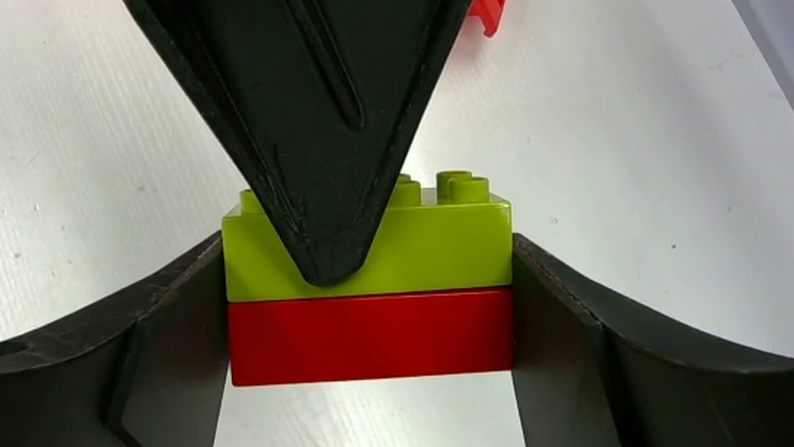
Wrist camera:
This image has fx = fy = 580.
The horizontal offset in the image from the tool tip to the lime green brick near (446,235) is 0.7in right.
